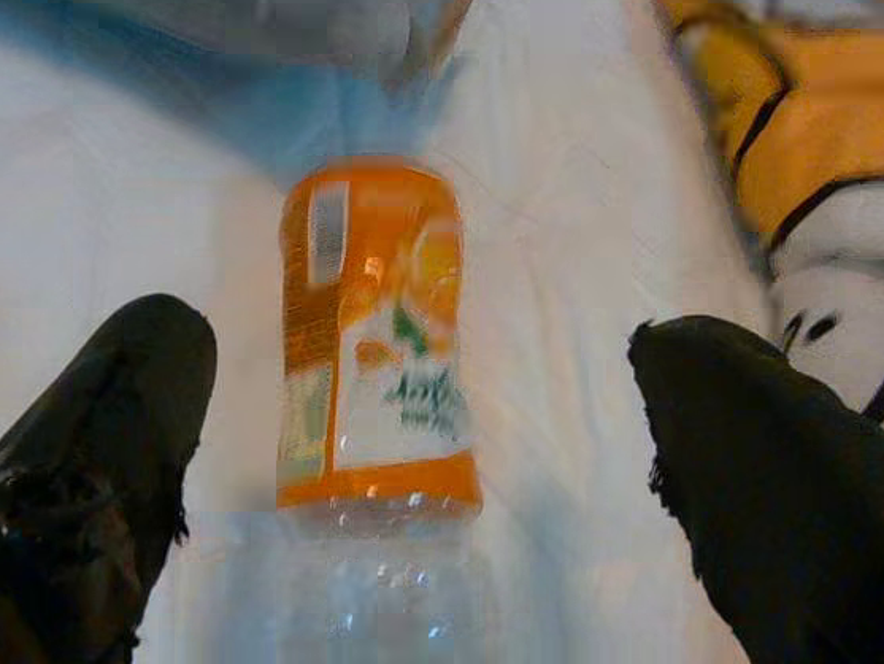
the bottle at <375, 456> width estimate:
0.047 metres
the bottle at <375, 456> major axis length:
0.104 metres
camera-to-bottle at <375, 456> distance:
0.155 metres
